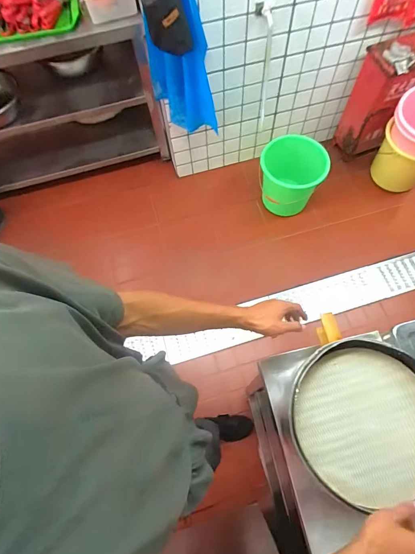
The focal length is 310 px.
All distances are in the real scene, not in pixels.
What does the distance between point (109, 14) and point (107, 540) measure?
60.55 inches

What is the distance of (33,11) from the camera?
1163mm

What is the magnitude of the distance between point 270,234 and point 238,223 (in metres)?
0.20

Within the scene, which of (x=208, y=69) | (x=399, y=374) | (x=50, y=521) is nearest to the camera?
(x=50, y=521)

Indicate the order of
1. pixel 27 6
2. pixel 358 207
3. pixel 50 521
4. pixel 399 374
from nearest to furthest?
pixel 50 521 < pixel 399 374 < pixel 27 6 < pixel 358 207

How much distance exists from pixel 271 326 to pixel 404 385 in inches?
11.48

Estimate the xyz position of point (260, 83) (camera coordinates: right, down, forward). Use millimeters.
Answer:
(258, -945, 1526)

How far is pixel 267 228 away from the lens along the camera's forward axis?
5.902ft

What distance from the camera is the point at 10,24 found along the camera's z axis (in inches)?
46.87

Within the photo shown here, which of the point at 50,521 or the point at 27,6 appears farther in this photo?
the point at 27,6

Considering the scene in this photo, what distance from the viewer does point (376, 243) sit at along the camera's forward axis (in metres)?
1.80

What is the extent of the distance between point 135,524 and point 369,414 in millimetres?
486

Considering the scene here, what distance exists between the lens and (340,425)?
57.4 centimetres

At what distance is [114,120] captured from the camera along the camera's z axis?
1.77 metres

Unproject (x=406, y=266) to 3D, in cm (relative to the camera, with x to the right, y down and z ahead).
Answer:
(108.2, -5.9, 165.9)

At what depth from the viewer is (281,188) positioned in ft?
5.27

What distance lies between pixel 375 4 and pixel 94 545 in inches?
75.53

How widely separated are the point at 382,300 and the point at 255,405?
0.88m

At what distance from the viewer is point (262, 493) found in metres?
1.21

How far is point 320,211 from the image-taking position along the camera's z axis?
1754mm

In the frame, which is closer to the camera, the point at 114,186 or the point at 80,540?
the point at 80,540

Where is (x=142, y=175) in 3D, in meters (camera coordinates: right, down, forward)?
(-0.379, -0.599, 1.860)

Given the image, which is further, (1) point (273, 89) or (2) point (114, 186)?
(2) point (114, 186)
